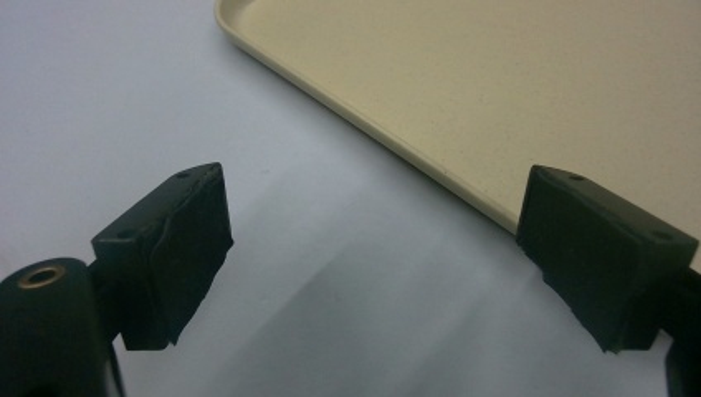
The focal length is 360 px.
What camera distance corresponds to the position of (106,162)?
0.164 meters

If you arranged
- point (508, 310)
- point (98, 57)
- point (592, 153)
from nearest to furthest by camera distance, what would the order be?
point (508, 310), point (592, 153), point (98, 57)

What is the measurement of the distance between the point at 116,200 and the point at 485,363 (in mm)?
157

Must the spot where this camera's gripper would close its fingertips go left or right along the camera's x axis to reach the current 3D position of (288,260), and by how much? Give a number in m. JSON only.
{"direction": "left", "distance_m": 0.028}

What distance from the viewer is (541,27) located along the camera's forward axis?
171mm

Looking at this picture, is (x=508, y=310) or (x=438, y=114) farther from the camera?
(x=438, y=114)

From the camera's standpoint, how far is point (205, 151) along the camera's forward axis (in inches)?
6.37

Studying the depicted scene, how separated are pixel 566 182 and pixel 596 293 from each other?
0.081 feet

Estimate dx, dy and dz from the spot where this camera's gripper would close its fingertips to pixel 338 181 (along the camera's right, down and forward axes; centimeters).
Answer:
(-1.0, -0.3, 4.1)

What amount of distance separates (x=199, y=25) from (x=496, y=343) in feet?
0.716

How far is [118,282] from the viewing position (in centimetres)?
6.6

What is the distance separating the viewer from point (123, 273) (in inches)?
2.58

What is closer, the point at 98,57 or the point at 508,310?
the point at 508,310

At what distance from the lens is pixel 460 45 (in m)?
0.170

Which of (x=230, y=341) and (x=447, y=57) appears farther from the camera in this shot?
(x=447, y=57)

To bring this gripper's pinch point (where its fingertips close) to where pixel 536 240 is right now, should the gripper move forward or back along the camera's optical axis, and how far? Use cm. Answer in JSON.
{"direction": "back", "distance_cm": 1.7}

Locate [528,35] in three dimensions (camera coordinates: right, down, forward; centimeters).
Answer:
(8.4, -7.7, 16.9)

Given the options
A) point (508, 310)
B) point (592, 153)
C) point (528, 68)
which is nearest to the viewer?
point (508, 310)

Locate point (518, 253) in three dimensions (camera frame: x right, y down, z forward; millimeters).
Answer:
(59, 20, 127)

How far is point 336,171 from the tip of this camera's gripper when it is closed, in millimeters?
45

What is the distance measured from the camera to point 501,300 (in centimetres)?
12.0

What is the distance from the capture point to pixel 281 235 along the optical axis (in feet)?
0.456

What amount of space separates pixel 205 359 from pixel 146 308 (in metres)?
0.063

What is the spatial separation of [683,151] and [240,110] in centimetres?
18.5

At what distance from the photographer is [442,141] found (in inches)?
5.78

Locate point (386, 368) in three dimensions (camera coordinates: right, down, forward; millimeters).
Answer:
(11, 54, 113)

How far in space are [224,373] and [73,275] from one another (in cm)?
7.0
